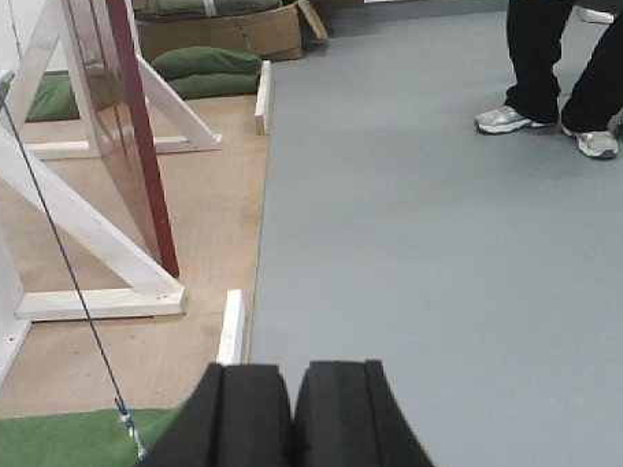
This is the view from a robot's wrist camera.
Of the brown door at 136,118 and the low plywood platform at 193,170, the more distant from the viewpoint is the low plywood platform.
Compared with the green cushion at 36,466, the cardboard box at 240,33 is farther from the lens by 7 ft.
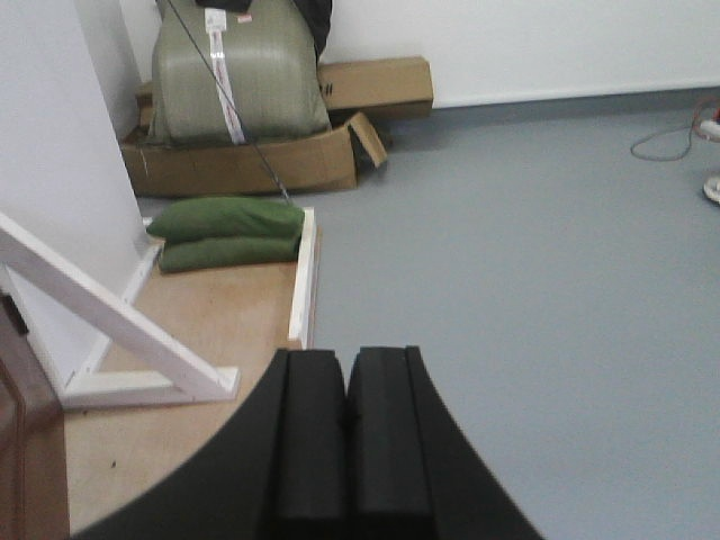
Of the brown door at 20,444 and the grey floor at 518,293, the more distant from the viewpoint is the grey floor.
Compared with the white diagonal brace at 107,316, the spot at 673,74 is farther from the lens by 4 ft.
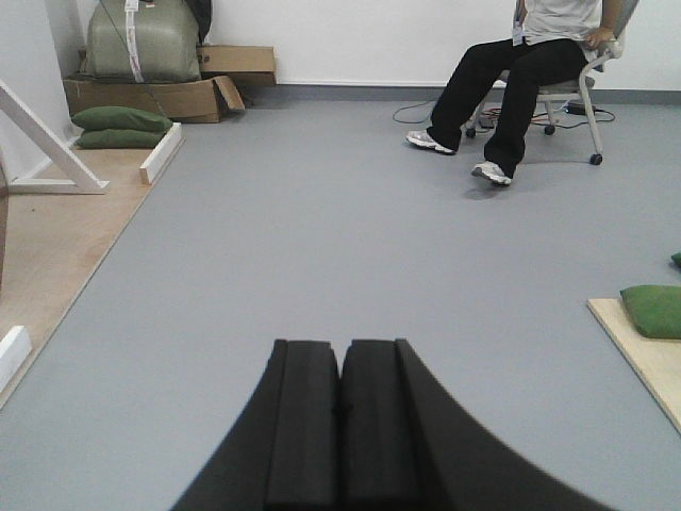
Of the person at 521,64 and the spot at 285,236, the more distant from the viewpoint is the person at 521,64.
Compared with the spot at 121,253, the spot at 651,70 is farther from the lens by 6 ft.
